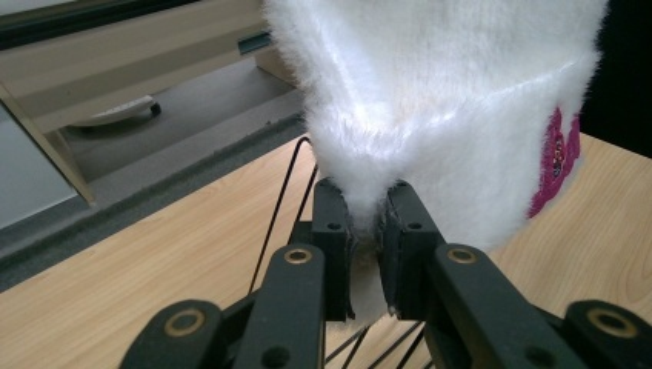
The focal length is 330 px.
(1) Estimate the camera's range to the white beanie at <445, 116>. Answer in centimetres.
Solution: around 11.1 cm
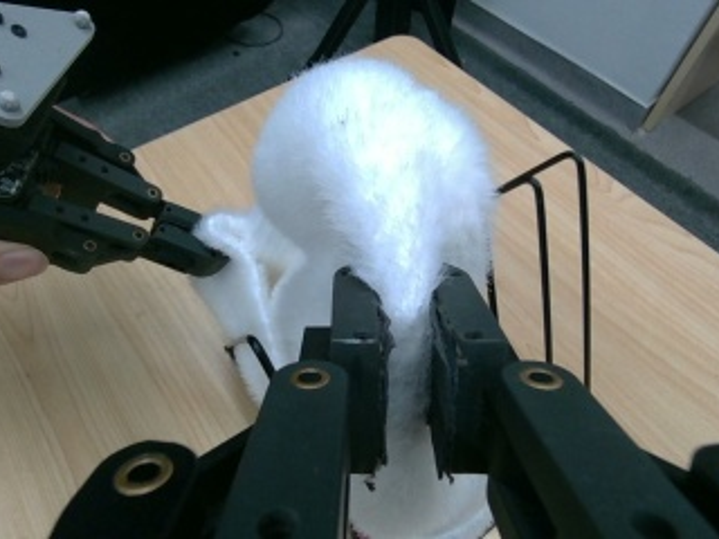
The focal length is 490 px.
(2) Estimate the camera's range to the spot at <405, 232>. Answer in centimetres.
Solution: around 10.4 cm
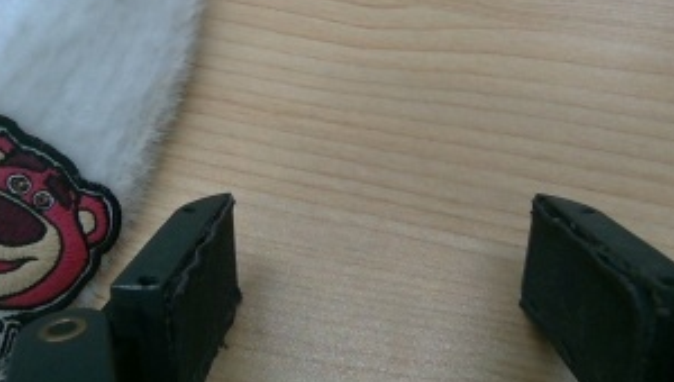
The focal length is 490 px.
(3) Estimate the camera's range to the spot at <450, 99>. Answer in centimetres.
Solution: around 14.7 cm
